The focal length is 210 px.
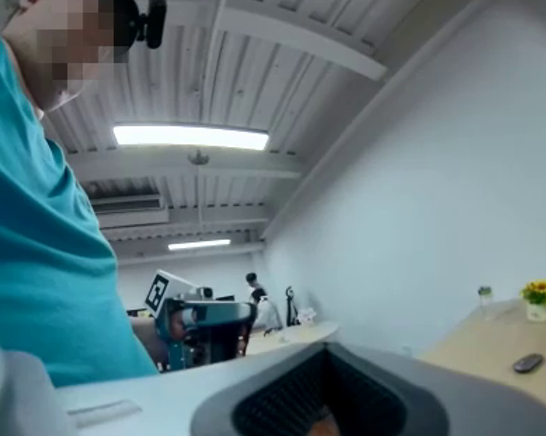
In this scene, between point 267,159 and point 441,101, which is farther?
point 267,159

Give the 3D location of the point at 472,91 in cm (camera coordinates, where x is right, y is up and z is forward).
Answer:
(119.1, 87.3, 88.6)

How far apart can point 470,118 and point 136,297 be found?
5.958 m

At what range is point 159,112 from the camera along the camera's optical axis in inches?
78.82

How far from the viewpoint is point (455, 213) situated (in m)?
1.072

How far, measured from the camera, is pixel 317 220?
2.763 meters

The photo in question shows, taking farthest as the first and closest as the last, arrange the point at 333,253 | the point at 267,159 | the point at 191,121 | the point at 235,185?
1. the point at 235,185
2. the point at 267,159
3. the point at 333,253
4. the point at 191,121

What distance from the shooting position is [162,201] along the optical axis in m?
3.131

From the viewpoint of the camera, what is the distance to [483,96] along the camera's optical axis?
82.0 centimetres

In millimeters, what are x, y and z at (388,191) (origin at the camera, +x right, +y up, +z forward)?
(973, 253, 1644)

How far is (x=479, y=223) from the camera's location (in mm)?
910

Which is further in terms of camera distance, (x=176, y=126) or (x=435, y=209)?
(x=176, y=126)

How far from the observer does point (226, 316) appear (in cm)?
25.0

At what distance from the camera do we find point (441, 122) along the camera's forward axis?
1.133m

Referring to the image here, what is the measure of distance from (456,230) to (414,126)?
862mm

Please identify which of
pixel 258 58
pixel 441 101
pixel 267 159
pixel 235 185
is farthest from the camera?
pixel 235 185

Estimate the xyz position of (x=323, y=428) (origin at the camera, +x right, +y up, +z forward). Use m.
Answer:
(0.306, -1.658, 1.169)

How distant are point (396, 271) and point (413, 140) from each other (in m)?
1.098

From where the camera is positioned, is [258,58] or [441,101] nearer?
[441,101]

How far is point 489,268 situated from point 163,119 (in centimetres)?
301.3

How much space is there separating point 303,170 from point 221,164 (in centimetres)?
108.0

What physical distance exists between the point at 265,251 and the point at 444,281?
4.172 m

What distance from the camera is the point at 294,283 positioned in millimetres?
3627
